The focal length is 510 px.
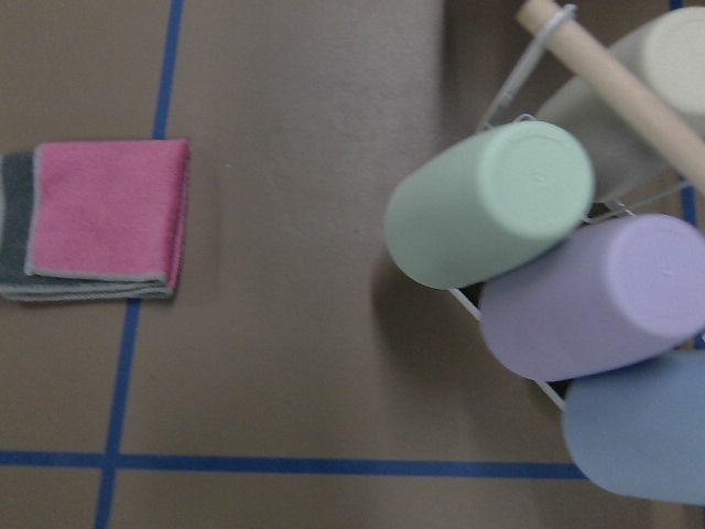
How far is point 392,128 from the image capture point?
389 millimetres

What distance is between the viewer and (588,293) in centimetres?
21.2

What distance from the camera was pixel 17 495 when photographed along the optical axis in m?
0.34

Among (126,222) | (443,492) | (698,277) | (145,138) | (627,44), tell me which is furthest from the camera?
(145,138)

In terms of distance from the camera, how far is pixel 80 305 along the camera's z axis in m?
0.36

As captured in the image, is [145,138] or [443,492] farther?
[145,138]

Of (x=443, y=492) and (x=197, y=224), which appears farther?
(x=197, y=224)

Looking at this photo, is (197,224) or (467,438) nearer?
(467,438)

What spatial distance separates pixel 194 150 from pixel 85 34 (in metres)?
0.14

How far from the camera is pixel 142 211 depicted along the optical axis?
14.20 inches

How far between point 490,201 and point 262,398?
214mm

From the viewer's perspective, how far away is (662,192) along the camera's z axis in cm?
37.8

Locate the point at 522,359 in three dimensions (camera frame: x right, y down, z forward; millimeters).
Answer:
(92, 52, 274)

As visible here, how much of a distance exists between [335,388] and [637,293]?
0.683 ft

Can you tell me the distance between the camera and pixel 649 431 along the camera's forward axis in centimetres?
22.9

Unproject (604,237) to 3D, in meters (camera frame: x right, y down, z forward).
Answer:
(0.106, -0.011, 0.213)

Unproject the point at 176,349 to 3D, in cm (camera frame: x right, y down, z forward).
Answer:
(-12.3, 6.1, 35.6)

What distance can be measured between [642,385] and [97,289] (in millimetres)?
340

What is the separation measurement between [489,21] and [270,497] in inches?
15.46

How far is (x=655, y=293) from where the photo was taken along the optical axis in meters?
0.20

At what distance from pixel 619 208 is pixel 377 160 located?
0.18m

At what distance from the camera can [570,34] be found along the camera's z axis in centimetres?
24.0

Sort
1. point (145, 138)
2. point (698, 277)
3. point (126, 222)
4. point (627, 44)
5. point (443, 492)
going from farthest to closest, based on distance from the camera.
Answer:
1. point (145, 138)
2. point (126, 222)
3. point (443, 492)
4. point (627, 44)
5. point (698, 277)
